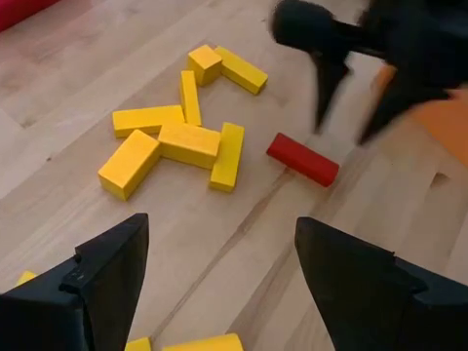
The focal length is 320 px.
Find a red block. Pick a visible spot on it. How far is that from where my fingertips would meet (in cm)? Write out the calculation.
Where the fingertips would meet: at (222, 233), depth ≈ 11.0 cm
Red block: at (308, 162), depth ≈ 33.6 cm
Ahead = object depth - fingertip depth = 33.6 - 11.0 = 22.6 cm
Right of the fingertips ≈ 11.3 cm
Down from the fingertips ≈ -3.6 cm
Straight-line distance = √(ahead² + right² + down²) = √(22.6² + 11.3² + (-3.6)²) = 25.5 cm
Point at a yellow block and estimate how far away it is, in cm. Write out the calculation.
Location: (124, 171)
Edge pixels: (108, 191), (150, 137)
Apparent size = √((150 - 108)² + (191 - 137)²) = 68 px
Actual size ≈ 6.6 cm
Distance = focal length · actual size / apparent size = 320 · 6.6 / 68 = 31.1 cm
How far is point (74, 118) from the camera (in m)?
0.344
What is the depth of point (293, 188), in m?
0.338
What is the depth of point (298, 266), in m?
0.302
